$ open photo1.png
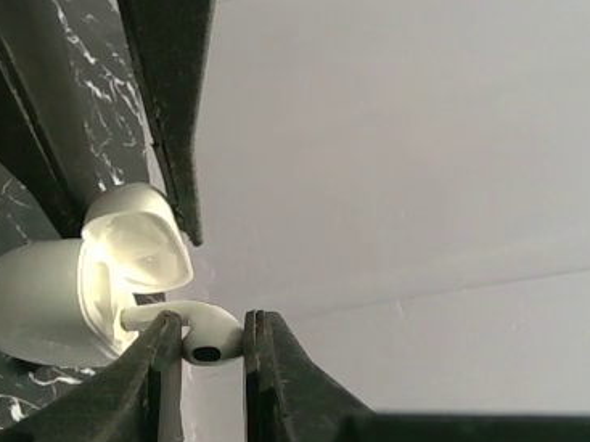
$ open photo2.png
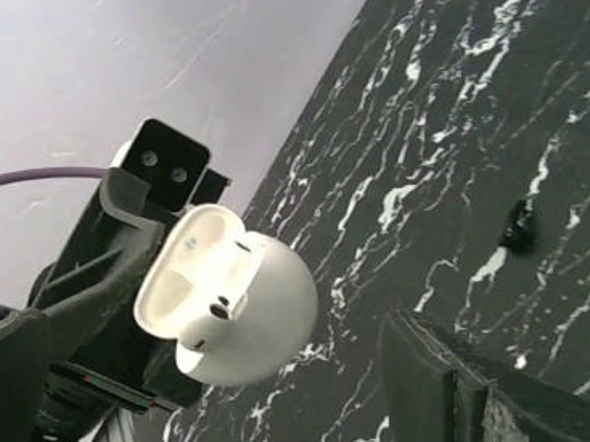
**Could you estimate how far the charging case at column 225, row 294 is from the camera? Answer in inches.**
7.1

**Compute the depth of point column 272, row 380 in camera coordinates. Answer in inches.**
20.4

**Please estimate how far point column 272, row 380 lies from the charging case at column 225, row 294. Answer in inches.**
14.0

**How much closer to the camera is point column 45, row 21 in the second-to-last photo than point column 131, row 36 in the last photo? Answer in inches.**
20.2

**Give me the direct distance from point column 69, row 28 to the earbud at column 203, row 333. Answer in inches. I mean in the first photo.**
19.8

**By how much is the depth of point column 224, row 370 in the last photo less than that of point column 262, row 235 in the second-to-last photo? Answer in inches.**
19.7

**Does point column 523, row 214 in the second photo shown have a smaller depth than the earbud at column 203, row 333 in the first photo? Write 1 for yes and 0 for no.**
0

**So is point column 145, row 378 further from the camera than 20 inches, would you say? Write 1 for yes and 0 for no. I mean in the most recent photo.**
0

